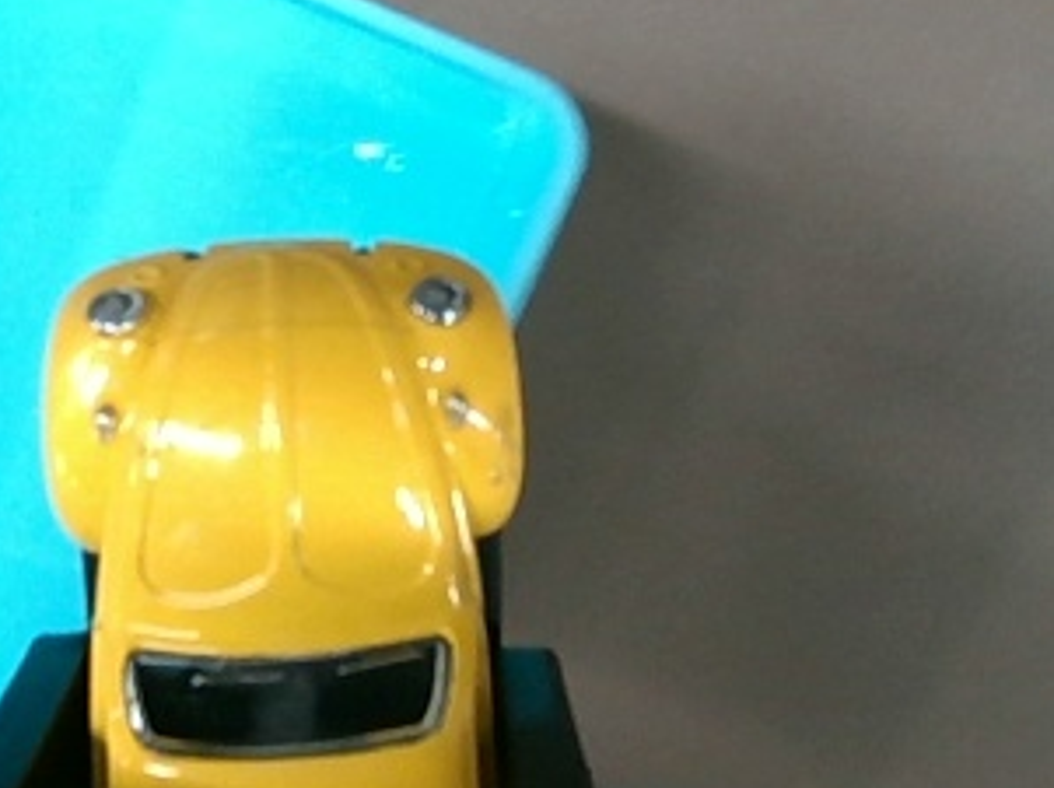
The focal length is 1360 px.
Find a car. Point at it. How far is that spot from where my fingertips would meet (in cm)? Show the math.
Where the fingertips would meet: at (293, 766), depth ≈ 16.4 cm
Car: at (285, 422), depth ≈ 13.2 cm
Forward = object depth - fingertip depth = 13.2 - 16.4 = -3.2 cm
Right of the fingertips ≈ 0.1 cm
Down from the fingertips ≈ -4.6 cm
Distance = √(forward² + right² + down²) = √((-3.2)² + 0.1² + (-4.6)²) = 5.6 cm
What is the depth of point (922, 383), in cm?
34.9
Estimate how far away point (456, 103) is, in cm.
35.0
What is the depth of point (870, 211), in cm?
34.3
